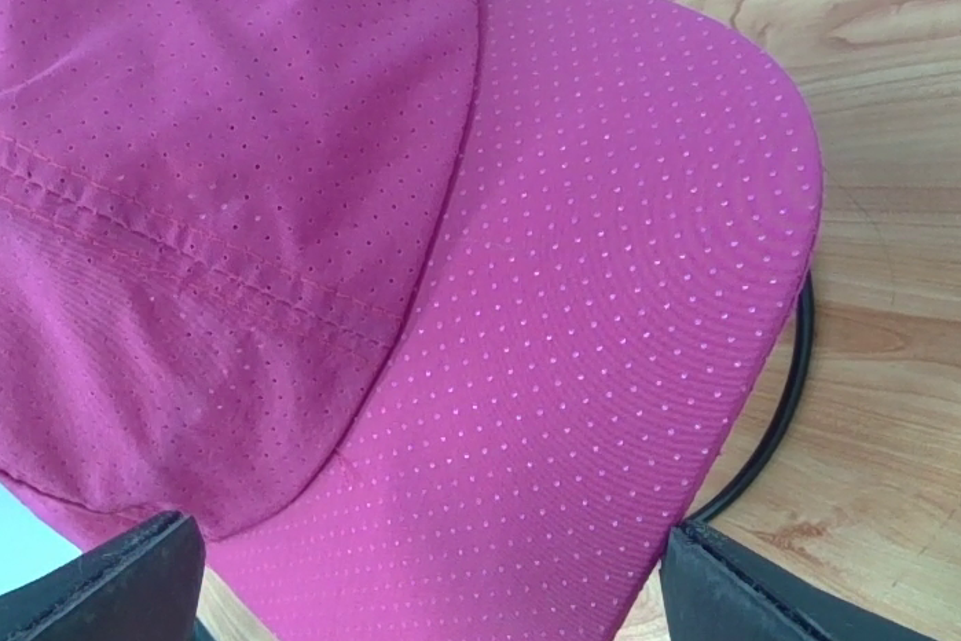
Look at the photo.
Image question: is the magenta hat at x=318, y=222 up or down from the brim at x=446, y=572? Up.
The gripper should line up with the magenta hat at x=318, y=222; which way should it move sideways? Left.
